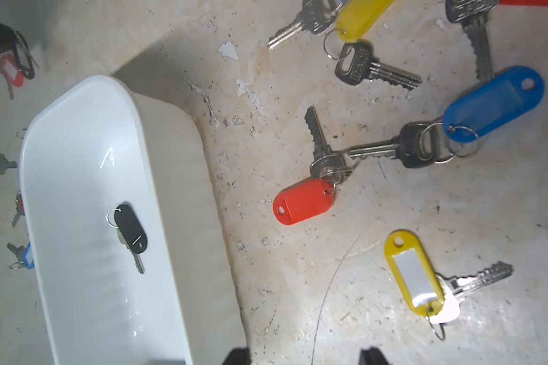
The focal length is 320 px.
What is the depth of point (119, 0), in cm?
29.0
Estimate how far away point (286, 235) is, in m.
0.225
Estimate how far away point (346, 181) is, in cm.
20.3
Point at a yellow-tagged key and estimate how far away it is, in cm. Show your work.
Location: (404, 255)
Edge pixels: (396, 281), (430, 265)
Apparent span = √((430 − 396)² + (281 − 265)²) = 38 px
Actual span ≈ 2.1 cm
Distance = focal length × actual span ÷ apparent span = 320 × 2.1 ÷ 38 = 17.7 cm
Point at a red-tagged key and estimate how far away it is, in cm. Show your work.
Location: (304, 200)
Edge pixels: (273, 211), (334, 189)
Apparent span = √((334 − 273)² + (211 − 189)²) = 65 px
Actual span ≈ 4.7 cm
Distance = focal length × actual span ÷ apparent span = 320 × 4.7 ÷ 65 = 23.1 cm
